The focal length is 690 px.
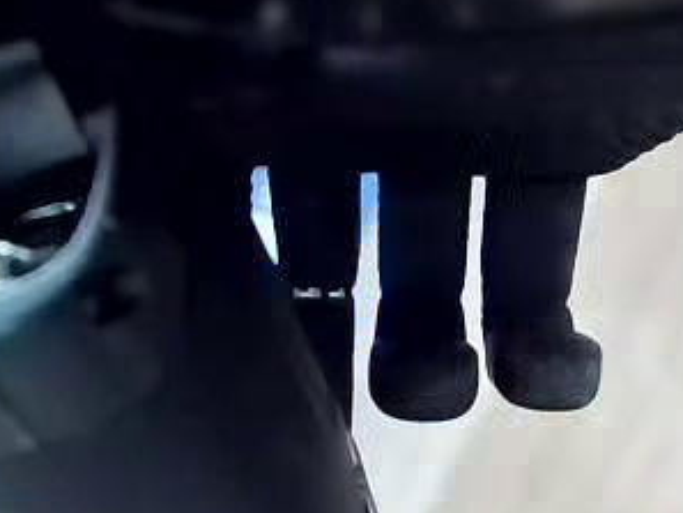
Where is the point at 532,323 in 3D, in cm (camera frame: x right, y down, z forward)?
(3.5, 1.2, 12.6)

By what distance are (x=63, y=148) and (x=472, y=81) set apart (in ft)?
0.103

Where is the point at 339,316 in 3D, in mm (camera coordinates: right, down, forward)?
(0, 11, 134)

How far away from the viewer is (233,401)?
0.219 feet

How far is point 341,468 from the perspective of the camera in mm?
88

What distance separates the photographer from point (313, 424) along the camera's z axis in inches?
3.09

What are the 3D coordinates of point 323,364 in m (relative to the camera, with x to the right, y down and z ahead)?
(-0.003, 0.020, 0.128)

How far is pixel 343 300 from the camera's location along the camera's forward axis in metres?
0.135

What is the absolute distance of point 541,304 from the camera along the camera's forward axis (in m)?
0.126

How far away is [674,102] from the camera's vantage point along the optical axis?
0.063 metres

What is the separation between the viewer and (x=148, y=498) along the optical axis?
69 mm

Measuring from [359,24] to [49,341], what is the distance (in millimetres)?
32

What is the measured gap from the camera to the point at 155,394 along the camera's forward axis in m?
0.060

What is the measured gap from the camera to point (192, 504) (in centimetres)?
7.1
